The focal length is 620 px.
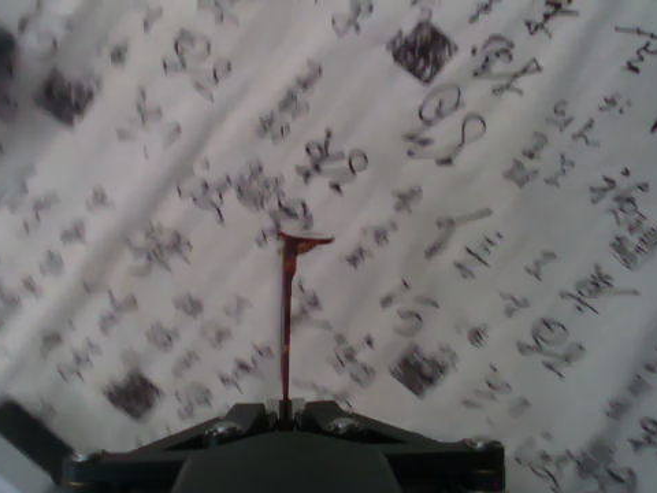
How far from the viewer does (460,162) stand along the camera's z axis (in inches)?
15.71

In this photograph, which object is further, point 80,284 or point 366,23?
point 80,284

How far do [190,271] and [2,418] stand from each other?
0.540 ft

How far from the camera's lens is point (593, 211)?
15.99 inches

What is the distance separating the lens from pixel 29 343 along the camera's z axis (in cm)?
42.8

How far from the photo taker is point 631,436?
0.440m

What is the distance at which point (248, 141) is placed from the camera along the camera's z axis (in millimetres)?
397

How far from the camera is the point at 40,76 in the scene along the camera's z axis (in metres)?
0.387

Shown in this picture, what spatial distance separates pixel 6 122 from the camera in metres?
0.394

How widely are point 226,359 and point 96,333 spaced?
9.3cm

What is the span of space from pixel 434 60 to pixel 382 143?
0.059m

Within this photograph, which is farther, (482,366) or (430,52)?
(482,366)

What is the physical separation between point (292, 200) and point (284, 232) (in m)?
0.022

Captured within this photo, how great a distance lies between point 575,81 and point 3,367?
428mm

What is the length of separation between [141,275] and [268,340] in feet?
0.321

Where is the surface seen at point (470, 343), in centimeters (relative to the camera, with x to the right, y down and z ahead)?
(9.6, 6.5, 42.6)

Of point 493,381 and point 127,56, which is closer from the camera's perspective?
point 127,56

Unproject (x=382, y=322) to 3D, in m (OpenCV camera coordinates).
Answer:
(0.037, 0.052, 0.423)

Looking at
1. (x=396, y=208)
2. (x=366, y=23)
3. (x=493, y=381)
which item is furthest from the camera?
(x=493, y=381)

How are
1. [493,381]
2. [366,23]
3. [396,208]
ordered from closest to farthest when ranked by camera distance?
[366,23], [396,208], [493,381]

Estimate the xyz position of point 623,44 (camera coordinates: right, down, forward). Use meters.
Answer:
(0.177, -0.122, 0.383)

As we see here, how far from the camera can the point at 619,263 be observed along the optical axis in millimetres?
414

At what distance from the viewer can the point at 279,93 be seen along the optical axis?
0.390m
